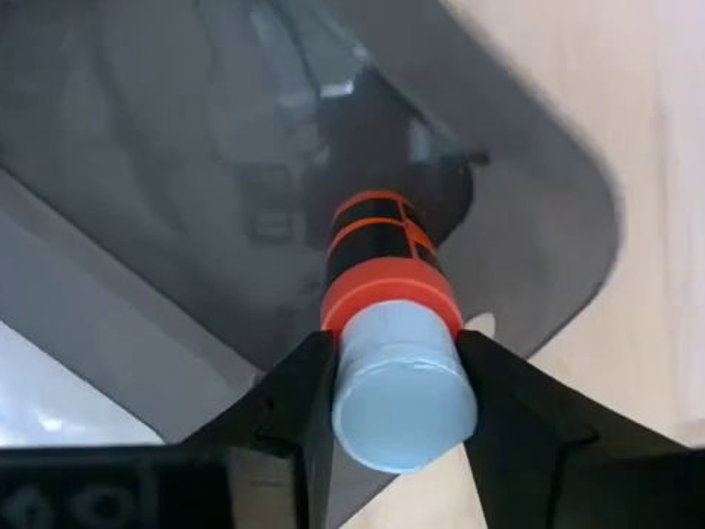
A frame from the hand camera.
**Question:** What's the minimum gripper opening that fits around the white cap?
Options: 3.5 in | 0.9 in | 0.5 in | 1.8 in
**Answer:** 0.9 in

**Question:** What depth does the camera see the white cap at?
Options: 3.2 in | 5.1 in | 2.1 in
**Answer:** 3.2 in

